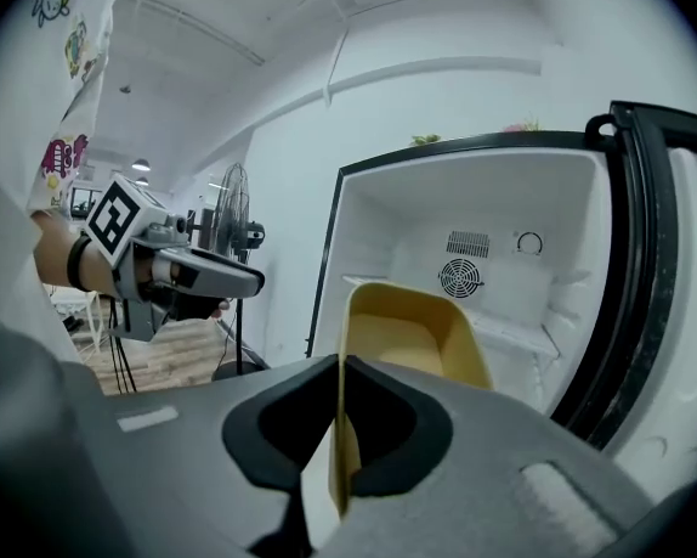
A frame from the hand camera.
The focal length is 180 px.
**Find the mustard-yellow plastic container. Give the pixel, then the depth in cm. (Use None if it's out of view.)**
(411, 334), 16 cm

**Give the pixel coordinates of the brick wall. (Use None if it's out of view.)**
None

